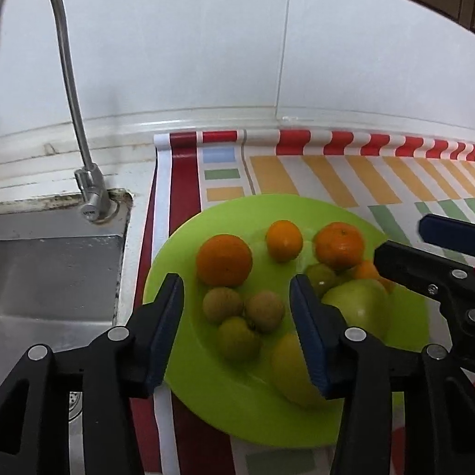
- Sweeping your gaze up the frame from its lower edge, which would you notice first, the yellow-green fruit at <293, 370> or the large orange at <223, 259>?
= the yellow-green fruit
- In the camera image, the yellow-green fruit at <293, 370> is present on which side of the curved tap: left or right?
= right
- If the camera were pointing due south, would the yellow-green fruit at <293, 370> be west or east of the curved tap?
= west
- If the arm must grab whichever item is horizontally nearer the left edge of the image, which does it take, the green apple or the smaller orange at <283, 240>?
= the smaller orange
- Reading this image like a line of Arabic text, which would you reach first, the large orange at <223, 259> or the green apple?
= the green apple
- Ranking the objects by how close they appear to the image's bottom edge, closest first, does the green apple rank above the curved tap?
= yes
